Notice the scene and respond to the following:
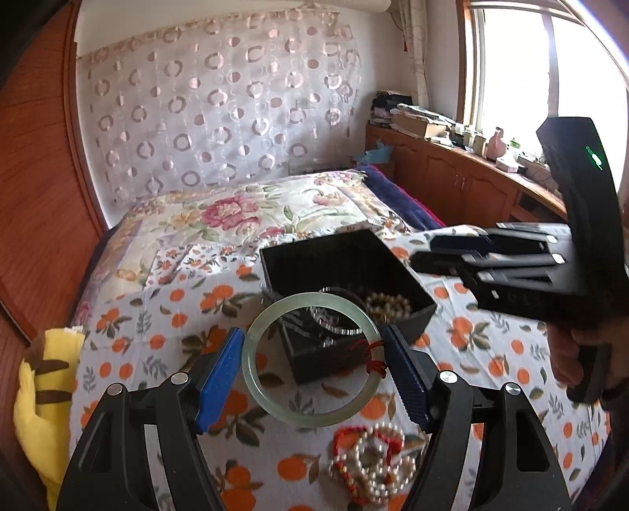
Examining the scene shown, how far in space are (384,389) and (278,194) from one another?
3.508ft

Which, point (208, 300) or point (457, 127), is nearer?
point (208, 300)

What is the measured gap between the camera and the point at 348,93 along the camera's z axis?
1.671 m

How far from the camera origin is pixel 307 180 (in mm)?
1246

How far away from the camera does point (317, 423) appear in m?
0.097

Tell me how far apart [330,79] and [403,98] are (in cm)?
63.9

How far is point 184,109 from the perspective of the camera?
1.342m

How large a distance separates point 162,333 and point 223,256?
0.536 metres

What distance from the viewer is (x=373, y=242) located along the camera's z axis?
10.27 inches

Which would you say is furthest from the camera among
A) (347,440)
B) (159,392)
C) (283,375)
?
(283,375)

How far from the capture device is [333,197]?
109.8 cm

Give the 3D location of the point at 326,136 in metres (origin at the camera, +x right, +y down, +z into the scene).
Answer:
(0.110, -1.126, 1.870)

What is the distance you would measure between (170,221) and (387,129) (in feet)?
5.702

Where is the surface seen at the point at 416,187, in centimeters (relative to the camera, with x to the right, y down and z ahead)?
(76.1, -59.6, 162.4)

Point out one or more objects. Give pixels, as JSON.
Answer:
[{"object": "jade bangle", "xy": [312, 360]}]

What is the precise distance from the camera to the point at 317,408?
0.172 metres

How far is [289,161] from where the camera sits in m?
1.944

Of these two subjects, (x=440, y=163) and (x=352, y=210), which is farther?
(x=440, y=163)
